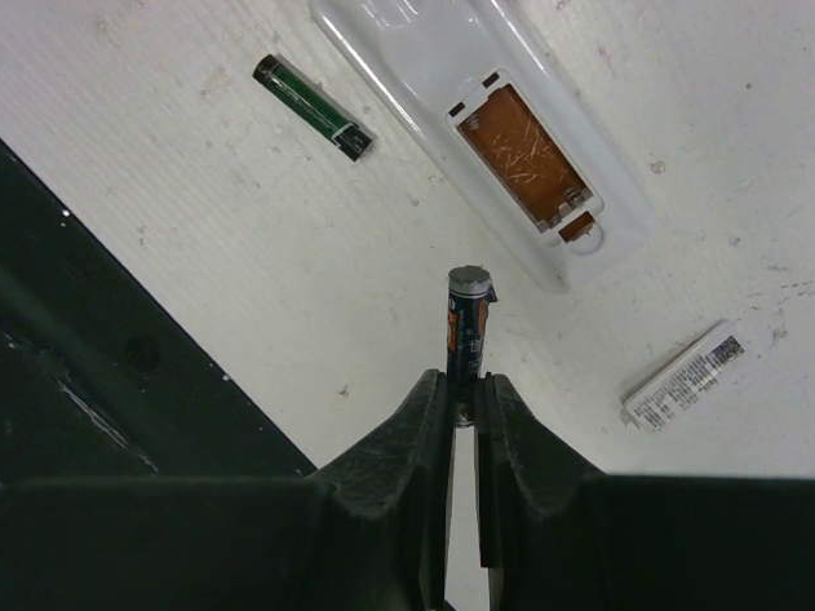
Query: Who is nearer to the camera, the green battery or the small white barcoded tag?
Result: The green battery, it seems.
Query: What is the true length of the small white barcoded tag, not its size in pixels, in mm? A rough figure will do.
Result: Somewhere around 54 mm.
